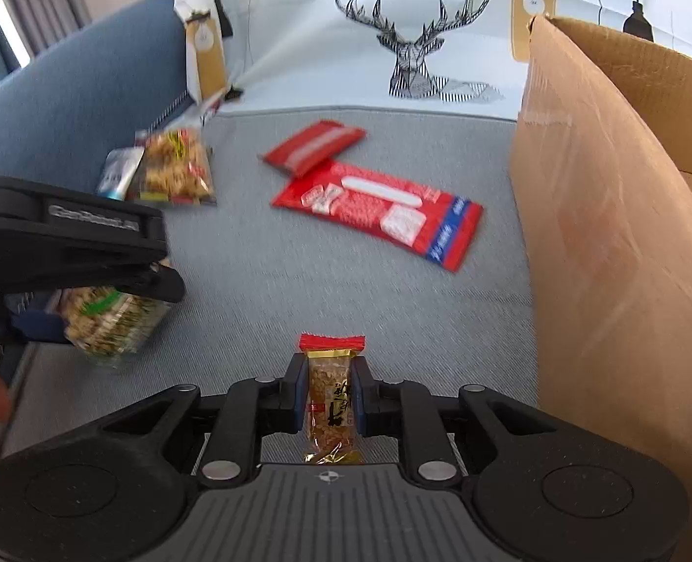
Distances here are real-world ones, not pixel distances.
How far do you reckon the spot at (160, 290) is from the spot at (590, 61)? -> ~0.213m
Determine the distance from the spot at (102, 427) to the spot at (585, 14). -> ~0.556m
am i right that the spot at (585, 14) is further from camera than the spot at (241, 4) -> no
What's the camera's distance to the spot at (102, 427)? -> ~0.062m
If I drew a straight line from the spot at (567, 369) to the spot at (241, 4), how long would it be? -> ~0.526m
